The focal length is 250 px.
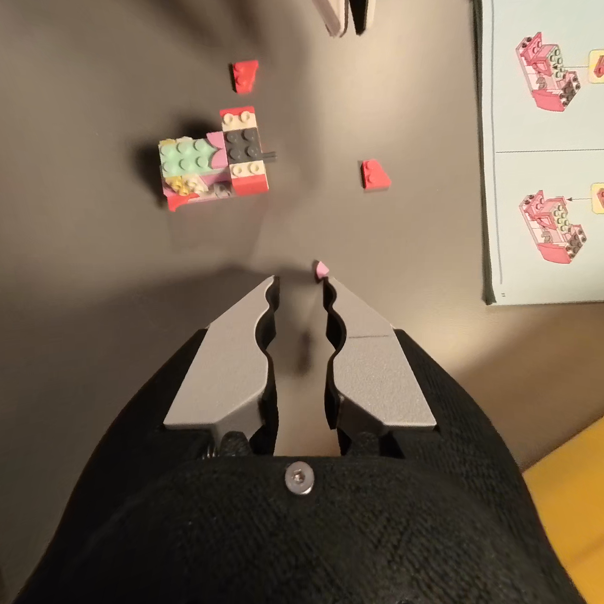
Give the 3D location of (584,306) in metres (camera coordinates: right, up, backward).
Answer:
(0.180, -0.003, -0.162)

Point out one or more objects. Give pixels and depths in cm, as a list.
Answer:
- small multicoloured brick model (212, 160): 12.0 cm

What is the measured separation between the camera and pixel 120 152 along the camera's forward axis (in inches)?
6.04

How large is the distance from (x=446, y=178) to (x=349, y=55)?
9.7cm

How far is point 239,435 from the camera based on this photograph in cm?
6.0

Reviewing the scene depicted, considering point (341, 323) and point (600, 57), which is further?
point (600, 57)

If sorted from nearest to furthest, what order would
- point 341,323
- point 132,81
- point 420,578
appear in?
1. point 420,578
2. point 341,323
3. point 132,81

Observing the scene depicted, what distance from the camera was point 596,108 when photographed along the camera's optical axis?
0.160 metres

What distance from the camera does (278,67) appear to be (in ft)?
0.512

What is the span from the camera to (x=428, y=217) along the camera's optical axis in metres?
0.159

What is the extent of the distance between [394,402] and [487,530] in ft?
0.094

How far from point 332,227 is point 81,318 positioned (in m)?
0.162

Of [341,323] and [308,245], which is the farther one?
[308,245]

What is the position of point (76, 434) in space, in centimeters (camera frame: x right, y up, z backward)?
(-13.6, -8.0, -15.3)

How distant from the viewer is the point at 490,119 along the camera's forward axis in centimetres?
15.8

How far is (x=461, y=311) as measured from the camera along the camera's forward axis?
0.160m

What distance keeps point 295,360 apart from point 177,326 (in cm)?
7.5

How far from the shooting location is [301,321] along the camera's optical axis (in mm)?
157
